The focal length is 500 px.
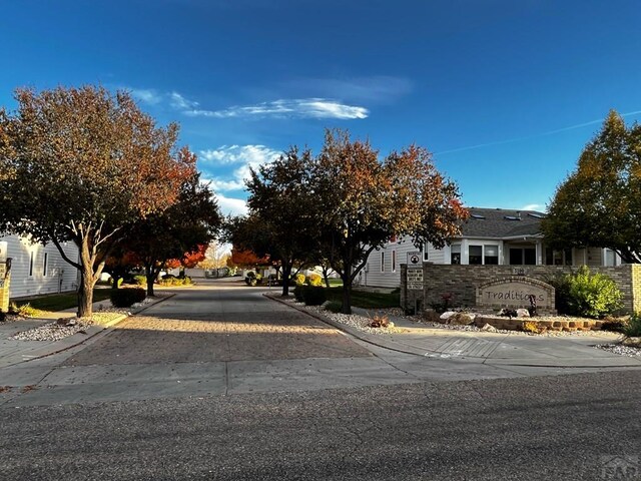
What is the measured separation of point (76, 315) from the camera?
1580 centimetres

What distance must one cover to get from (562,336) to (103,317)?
1299 centimetres

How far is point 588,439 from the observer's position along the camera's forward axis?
4.89 m

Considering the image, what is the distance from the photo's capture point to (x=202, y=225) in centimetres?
2416

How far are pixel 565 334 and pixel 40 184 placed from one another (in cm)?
1342

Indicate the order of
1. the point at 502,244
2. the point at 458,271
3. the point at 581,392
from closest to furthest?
the point at 581,392 < the point at 458,271 < the point at 502,244

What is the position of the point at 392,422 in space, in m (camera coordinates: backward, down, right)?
(-5.45, 1.97, 0.78)

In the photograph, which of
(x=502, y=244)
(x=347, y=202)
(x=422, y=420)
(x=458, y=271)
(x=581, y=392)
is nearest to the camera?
(x=422, y=420)

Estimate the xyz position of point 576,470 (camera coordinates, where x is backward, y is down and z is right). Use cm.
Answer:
(-411, 188, 209)

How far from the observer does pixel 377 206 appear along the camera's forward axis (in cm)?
1422

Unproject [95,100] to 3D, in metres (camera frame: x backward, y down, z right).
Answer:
(-13.25, -3.68, -5.93)

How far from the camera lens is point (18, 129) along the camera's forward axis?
12047 millimetres

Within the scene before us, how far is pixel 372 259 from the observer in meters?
37.9

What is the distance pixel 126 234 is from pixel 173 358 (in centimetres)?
918

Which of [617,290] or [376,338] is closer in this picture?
[376,338]

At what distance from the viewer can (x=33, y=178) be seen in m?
11.8

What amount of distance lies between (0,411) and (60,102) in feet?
30.3

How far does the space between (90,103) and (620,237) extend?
20583mm

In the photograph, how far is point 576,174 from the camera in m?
23.5

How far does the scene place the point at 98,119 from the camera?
41.8 ft

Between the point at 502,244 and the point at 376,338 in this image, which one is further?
the point at 502,244

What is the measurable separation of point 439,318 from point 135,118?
10.5 m

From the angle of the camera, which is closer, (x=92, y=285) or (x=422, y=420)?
(x=422, y=420)
